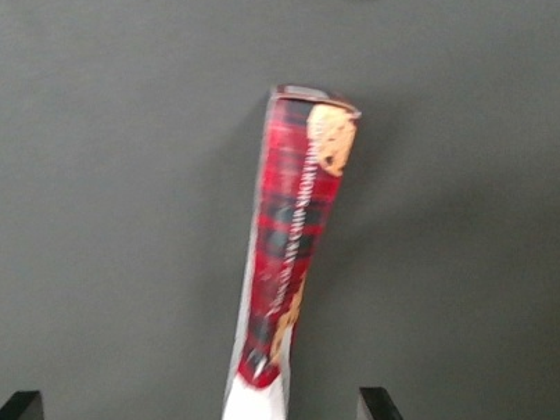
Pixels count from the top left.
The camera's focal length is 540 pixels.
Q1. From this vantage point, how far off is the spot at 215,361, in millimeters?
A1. around 363 mm

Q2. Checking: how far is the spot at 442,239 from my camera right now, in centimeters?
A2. around 35.1 cm

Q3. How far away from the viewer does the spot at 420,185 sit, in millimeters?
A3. around 340 mm

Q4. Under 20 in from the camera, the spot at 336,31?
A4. yes

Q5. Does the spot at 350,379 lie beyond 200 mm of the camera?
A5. yes

